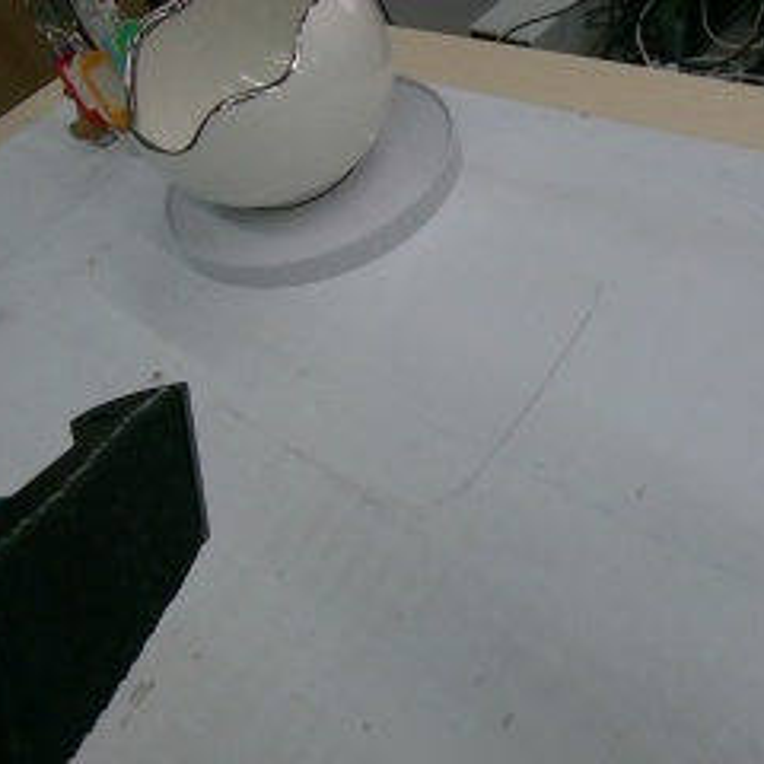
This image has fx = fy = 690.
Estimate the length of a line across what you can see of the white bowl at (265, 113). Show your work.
True size: about 13.1 cm
Opposite edges: (128, 103), (386, 103)
Apparent size = 386 - 128 = 258 px
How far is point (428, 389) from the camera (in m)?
0.289
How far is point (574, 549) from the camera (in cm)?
23.6
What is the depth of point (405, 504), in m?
0.259
